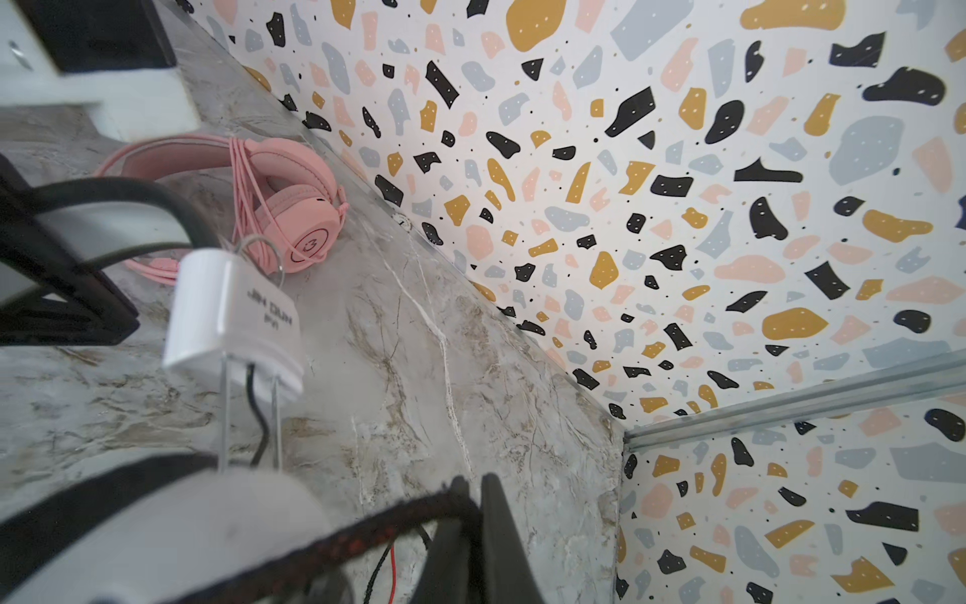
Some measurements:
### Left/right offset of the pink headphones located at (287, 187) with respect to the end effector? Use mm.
Left 213mm.

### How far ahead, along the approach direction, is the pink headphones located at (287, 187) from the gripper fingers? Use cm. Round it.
35cm.

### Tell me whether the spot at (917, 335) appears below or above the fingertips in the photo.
Above.

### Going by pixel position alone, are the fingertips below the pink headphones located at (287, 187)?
Yes.

